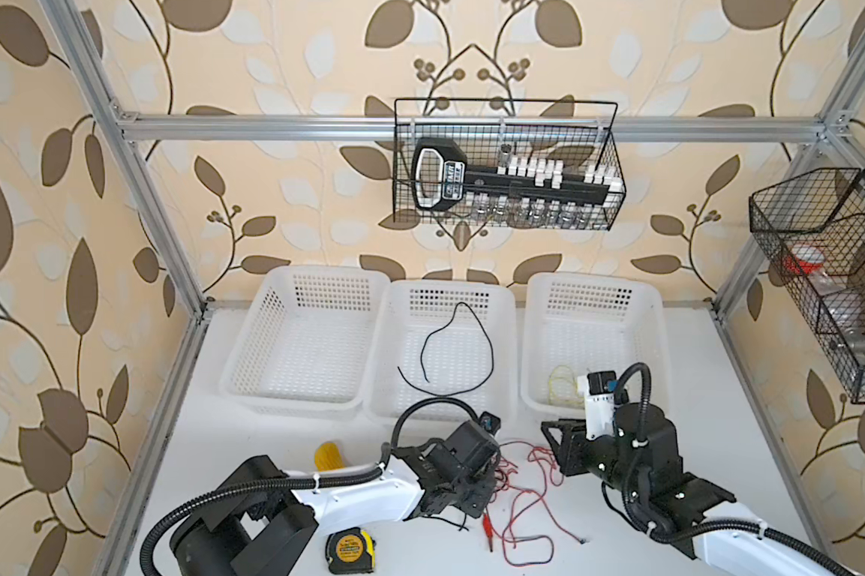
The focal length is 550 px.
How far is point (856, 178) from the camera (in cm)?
83.3
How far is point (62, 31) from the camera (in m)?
0.80
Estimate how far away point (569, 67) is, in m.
0.87
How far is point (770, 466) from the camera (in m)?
0.98
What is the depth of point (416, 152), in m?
0.82
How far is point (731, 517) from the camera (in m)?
0.58
